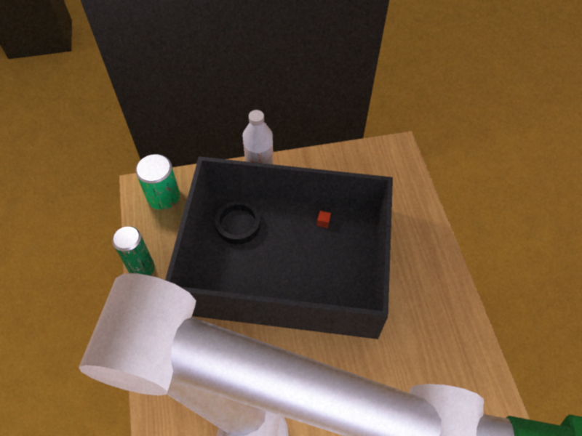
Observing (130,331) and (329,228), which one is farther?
(329,228)

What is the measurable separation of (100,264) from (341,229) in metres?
1.09

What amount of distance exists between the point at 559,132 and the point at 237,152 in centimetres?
139.6

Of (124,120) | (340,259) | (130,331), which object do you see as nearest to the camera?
(130,331)

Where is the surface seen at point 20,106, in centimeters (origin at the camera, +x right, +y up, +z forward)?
(-115.0, 47.5, 229.8)

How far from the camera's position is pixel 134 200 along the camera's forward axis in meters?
1.20

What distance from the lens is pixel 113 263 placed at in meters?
1.92

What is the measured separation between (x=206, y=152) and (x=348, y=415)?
125.3 cm

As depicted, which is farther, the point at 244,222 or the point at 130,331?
the point at 244,222

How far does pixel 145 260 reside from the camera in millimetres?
1051

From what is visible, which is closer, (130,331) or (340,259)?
(130,331)

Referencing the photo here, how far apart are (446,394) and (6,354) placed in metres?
1.59

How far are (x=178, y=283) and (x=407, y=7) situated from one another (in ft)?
7.04

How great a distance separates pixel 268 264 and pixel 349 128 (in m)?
0.77

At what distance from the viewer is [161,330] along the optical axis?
1.688ft

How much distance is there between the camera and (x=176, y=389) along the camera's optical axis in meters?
0.58

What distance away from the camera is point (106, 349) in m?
0.49

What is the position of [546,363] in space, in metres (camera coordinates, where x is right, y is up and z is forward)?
(0.825, -0.470, 1.742)

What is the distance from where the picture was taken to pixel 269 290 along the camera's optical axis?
1087 millimetres

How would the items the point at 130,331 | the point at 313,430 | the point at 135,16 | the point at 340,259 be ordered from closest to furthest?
1. the point at 130,331
2. the point at 313,430
3. the point at 340,259
4. the point at 135,16

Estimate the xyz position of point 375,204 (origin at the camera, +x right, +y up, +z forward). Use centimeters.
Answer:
(18.3, 2.9, 116.8)

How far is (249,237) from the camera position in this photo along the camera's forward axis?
1129 millimetres

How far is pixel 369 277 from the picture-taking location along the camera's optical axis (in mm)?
1103
